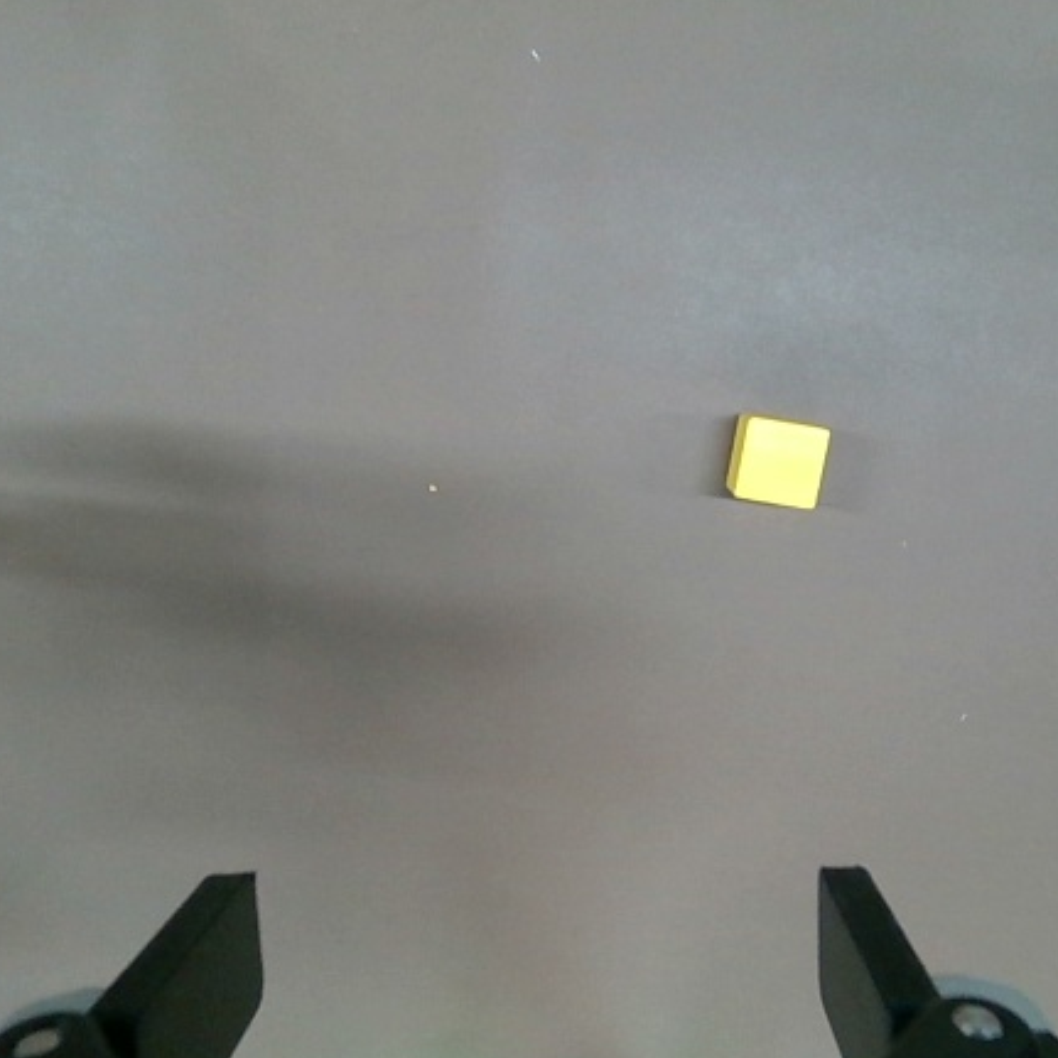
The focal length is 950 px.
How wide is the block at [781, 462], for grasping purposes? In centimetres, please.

5.7 cm

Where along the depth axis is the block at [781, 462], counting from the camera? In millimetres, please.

573 mm

